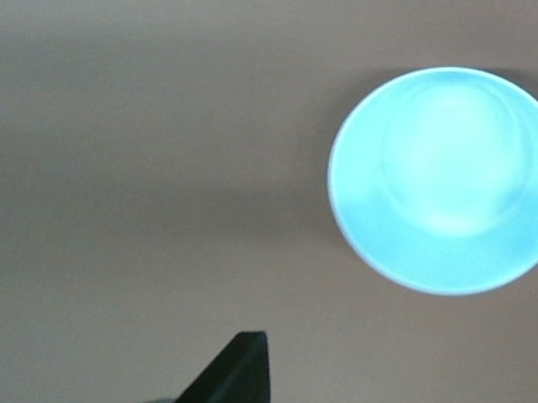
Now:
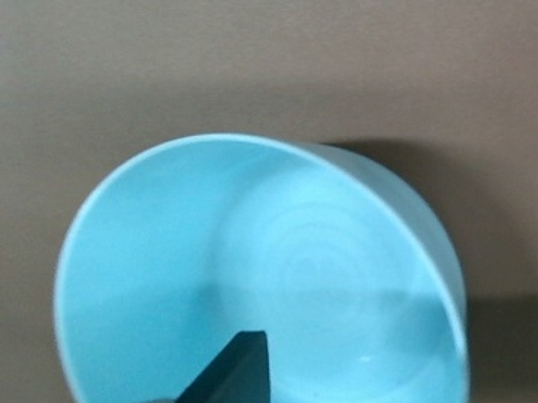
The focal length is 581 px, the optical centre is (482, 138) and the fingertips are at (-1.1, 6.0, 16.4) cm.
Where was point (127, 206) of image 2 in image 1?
[363, 119]
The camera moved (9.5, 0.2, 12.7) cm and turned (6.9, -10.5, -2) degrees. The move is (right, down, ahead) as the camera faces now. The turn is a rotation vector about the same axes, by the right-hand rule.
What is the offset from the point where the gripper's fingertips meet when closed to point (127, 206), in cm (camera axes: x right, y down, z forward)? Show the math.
Same point in image 1: (363, 119)
Lens distortion: small
With the camera's turn undone = (363, 119) rotated by (-6.9, 10.5, 2) degrees = (471, 187)
Shift in x = 471 - 127 = 344 px
Pixels from centre = 471 - 482 = -11 px
Depth = (focal length * move right - pixels from centre * move ahead) / shift = (581 * 9.5 - (-11) * 12.7) / 344 = (5519.5 - (-139.7)) / 344 = 5659.2 / 344 = 16.5 cm
Right of the camera = (x - centre x) * depth / focal length = (127 - 482) * 16.5 / 581 = -10.1 cm
Down from the camera = (y - centre y) * depth / focal length = (206 - 138) * 16.5 / 581 = 1.9 cm
Offset = (right, down, depth) - fingertips = (-10.1, 1.9, 16.5) - (-1.1, 6.0, 16.4) = (-9.0, -4.1, 0.1) cm
If I closed now, would that point be between the fingertips? no
